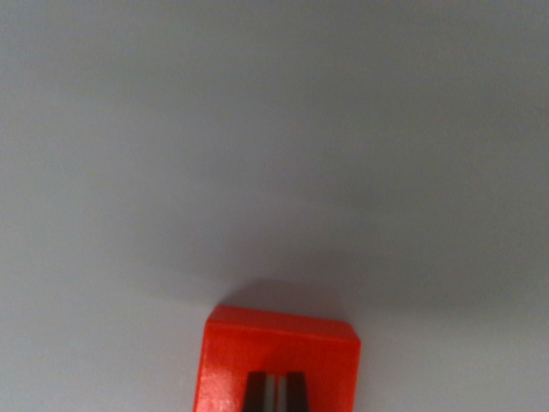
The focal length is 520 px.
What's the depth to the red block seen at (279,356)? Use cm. 14.5cm.
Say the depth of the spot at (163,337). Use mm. 164mm.
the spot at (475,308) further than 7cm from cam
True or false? True.
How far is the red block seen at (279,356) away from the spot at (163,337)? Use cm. 4.1cm.
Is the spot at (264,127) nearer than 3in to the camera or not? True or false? False.
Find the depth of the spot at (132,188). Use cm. 16.3cm.
